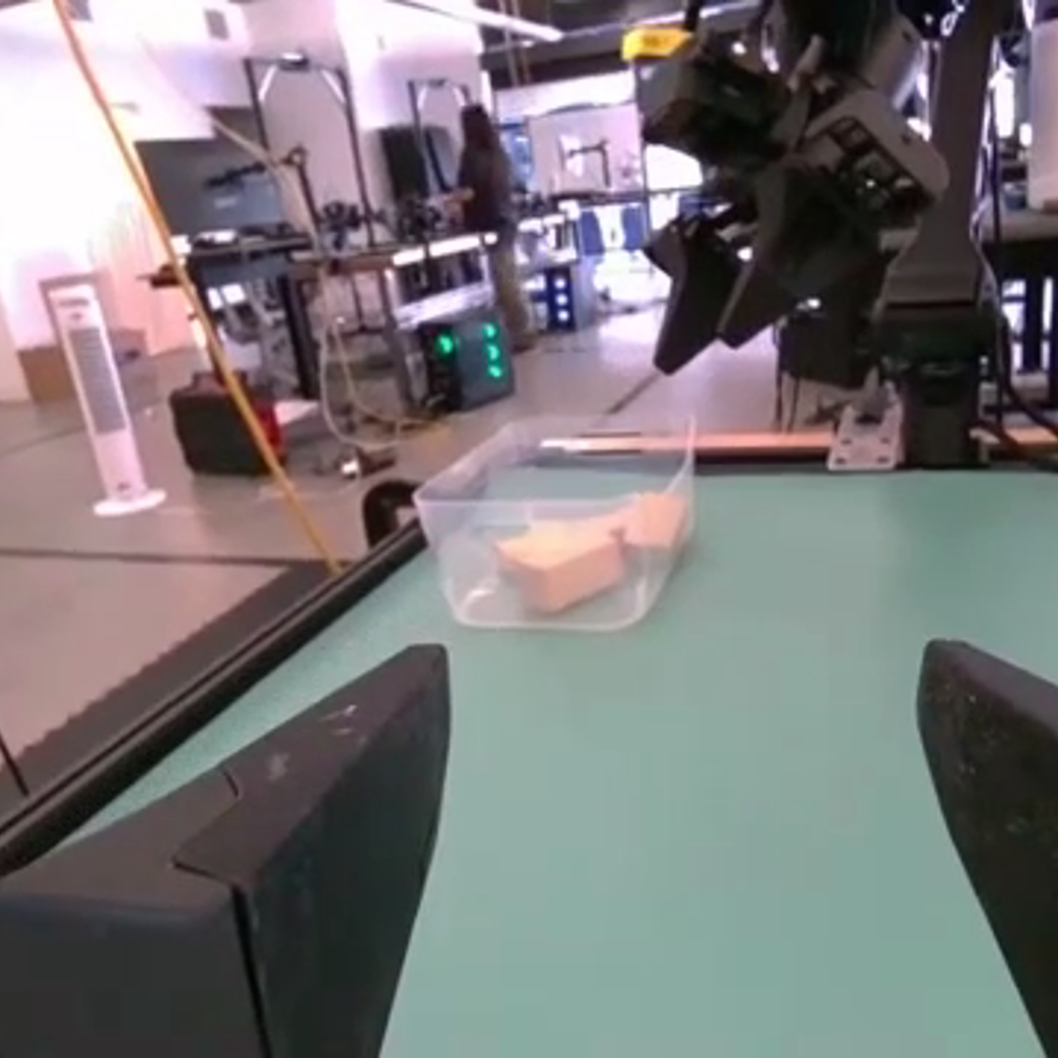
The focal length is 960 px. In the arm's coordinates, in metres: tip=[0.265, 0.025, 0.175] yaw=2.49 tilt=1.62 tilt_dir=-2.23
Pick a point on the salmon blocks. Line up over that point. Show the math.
Salmon blocks: pixel (568, 559)
Going straight down, the gripper lands: below the image
Offset right in the image ≈ -0.042 m
Offset up in the image ≈ 0.405 m
Image right, in the arm's axes = (cos(yaw), sin(yaw)) = (cos(2.49), sin(2.49)) = (-0.795, 0.606)
Image up, in the arm's axes = (-sin(yaw), cos(yaw)) = (-0.606, -0.795)
Move = offset right * image right + offset up * image up = -0.042 * (-0.795, 0.606) + 0.405 * (-0.606, -0.795) = (-0.212, -0.347) m
New position = tip + move = (0.265, 0.025) + (-0.212, -0.347) = (0.053, -0.322) m
Distance to move = sqrt((-0.212)^2 + (-0.347)^2) = 0.407 m
Already lined up (within 0.02 m)? 0.407 >= 0.02, so no
